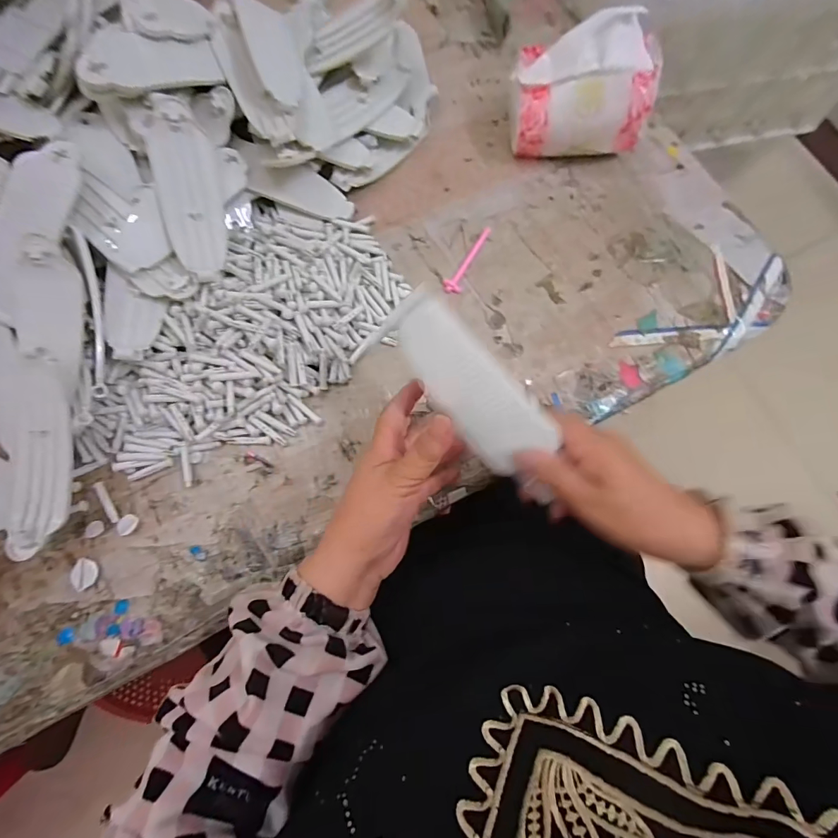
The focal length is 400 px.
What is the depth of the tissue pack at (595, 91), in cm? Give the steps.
Edges: (601, 9), (601, 155)
True size ≈ 15.2 cm
Size in pixels = 155 − 9 = 146 px
Depth = focal length × true size / size in pixels = 400 × 15.2 / 146 = 41.6 cm
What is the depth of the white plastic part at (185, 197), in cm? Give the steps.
Edges: (166, 94), (209, 279)
True size ≈ 16.7 cm
Size in pixels = √((209 − 166)² + (279 − 94)²) = 190 px
Depth = focal length × true size / size in pixels = 400 × 16.7 / 190 = 35.2 cm
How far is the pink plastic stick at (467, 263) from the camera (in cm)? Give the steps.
Edges: (485, 227), (450, 293)
True size ≈ 7.7 cm
Size in pixels = √((485 − 450)² + (293 − 227)²) = 75 px
Depth = focal length × true size / size in pixels = 400 × 7.7 / 75 = 41.1 cm
